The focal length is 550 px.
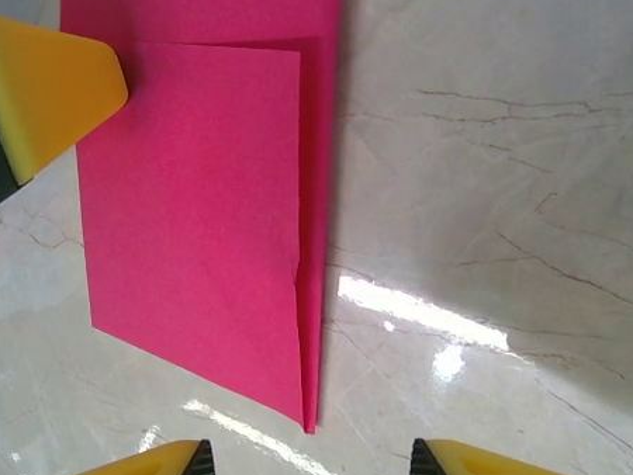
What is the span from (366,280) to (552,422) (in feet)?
0.16

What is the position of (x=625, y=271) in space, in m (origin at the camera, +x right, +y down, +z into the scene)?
(0.054, 0.006, 0.097)

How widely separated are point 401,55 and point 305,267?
53 mm

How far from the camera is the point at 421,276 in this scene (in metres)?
0.12

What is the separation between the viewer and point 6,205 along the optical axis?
0.20 meters

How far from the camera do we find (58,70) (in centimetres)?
12.0

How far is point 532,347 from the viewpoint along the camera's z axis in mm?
109

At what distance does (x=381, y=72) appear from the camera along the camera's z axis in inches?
4.42

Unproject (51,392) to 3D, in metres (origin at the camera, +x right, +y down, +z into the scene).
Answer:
(-0.107, 0.063, 0.217)

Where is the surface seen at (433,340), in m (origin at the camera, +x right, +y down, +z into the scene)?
(0.026, 0.023, 0.120)

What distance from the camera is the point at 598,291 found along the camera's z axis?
100mm

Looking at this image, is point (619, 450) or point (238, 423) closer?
point (619, 450)

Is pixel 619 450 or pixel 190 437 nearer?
pixel 619 450

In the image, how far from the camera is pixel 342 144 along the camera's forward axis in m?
0.12

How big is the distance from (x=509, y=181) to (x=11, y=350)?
21.2 centimetres

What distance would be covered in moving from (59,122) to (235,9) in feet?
0.15

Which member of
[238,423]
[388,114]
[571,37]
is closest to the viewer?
[571,37]

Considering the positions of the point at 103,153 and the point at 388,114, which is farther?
the point at 103,153

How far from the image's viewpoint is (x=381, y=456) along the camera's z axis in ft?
0.45

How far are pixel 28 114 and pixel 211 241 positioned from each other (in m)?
0.05

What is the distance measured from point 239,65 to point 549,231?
76mm

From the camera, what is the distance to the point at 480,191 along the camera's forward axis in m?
0.11

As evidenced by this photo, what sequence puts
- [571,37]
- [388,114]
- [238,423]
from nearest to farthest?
[571,37]
[388,114]
[238,423]
